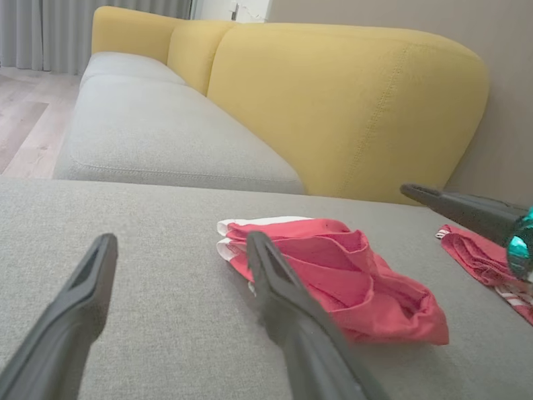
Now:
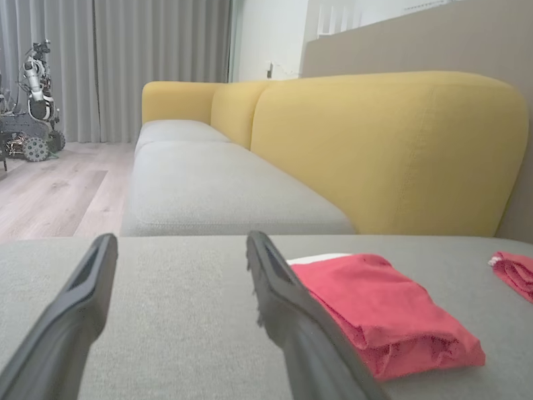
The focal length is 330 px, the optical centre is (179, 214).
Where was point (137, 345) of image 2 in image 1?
hidden
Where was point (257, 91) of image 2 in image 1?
[220, 32]
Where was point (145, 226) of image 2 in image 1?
[82, 169]
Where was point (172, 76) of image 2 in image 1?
[128, 4]
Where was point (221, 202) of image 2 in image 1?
[171, 148]
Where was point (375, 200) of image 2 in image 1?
[329, 160]
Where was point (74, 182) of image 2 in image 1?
[8, 113]
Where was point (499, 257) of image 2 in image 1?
[447, 231]
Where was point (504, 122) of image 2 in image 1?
[466, 93]
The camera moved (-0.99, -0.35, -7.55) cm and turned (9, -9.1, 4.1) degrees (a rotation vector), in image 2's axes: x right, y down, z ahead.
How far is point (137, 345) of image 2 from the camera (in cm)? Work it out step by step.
In image 1: hidden, so can't triangulate
Depth by eye ≈ 32.5 cm
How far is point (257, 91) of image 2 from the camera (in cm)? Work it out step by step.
In image 1: (220, 32)
Lens distortion: small
Without the rotation = (220, 32) rotated by (-9, 9.1, -4.1) degrees = (259, 87)
Parallax in y = 87 - 91 = -4 px, too small to triangulate
Depth by eye ≈ 176.1 cm
